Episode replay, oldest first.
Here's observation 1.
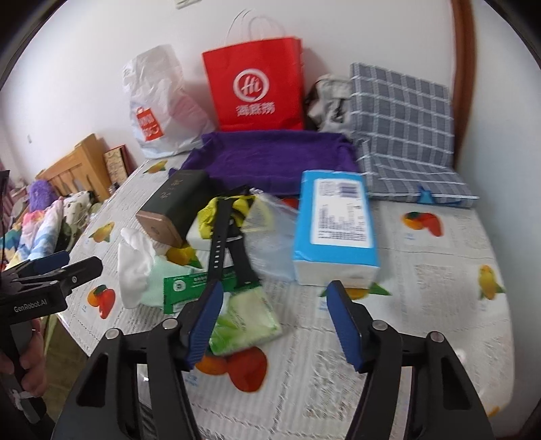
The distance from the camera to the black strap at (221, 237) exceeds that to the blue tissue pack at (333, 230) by thirty-three millimetres.
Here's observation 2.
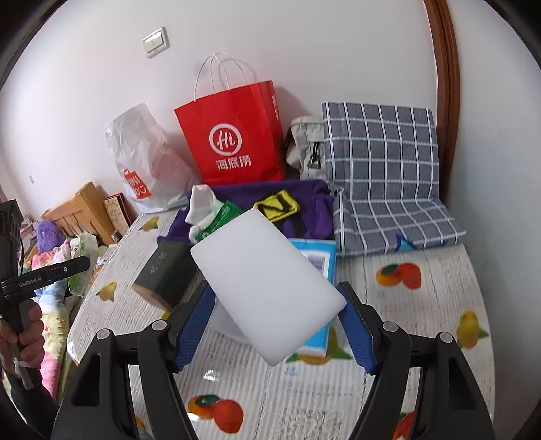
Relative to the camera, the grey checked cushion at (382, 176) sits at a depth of three hundred eighty-one millimetres.
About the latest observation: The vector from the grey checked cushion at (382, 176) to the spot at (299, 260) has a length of three hundred sixty-seven millimetres.
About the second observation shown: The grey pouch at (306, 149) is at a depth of four hundred sixty-nine millimetres.
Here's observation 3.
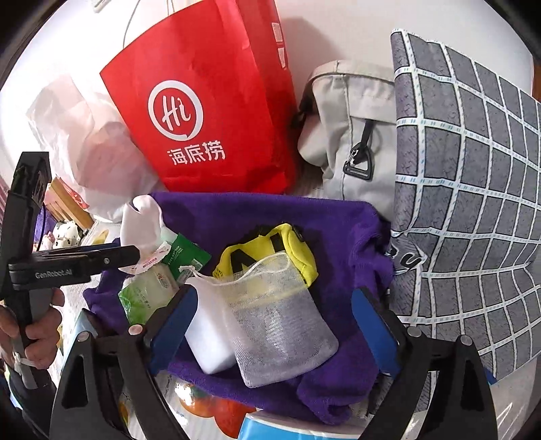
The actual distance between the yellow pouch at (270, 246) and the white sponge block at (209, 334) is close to one hundred six millimetres.
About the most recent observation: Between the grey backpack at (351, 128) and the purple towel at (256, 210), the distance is one hundred forty-seven millimetres.
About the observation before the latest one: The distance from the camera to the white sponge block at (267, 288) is ninety-eight millimetres.
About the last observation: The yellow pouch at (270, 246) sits two hundred twelve millimetres from the camera.
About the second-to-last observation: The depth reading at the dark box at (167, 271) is three hundred sixteen millimetres.
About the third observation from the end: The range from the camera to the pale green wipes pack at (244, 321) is one hundred eighty-eight millimetres.
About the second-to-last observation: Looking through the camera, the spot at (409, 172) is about three hundred sixty-six millimetres away.
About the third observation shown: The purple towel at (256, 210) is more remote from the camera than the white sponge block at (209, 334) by one hundred seventeen millimetres.
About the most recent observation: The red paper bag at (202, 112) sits one hundred ninety-five millimetres from the camera.
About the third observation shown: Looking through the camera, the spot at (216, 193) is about two hundred ninety-five millimetres away.
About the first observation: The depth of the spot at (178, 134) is four hundred sixty-six millimetres.
